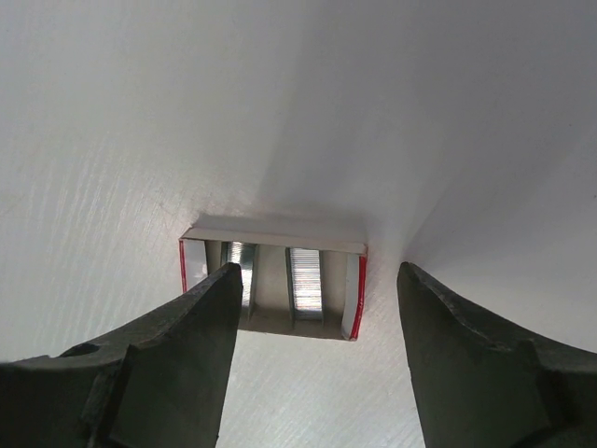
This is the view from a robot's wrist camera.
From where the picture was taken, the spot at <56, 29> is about 5.3 in away.
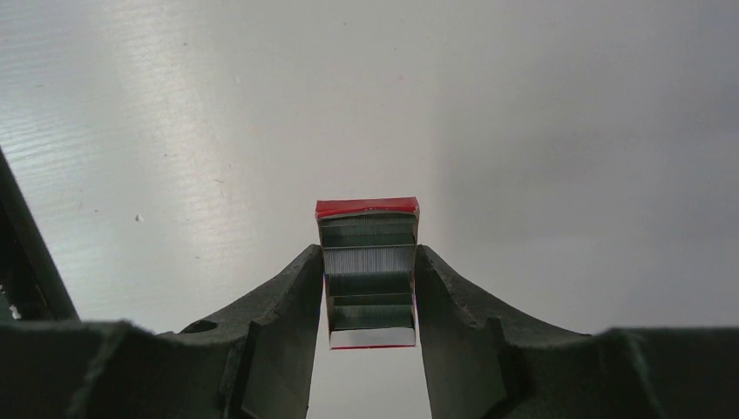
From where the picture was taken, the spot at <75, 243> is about 10.0 in away.
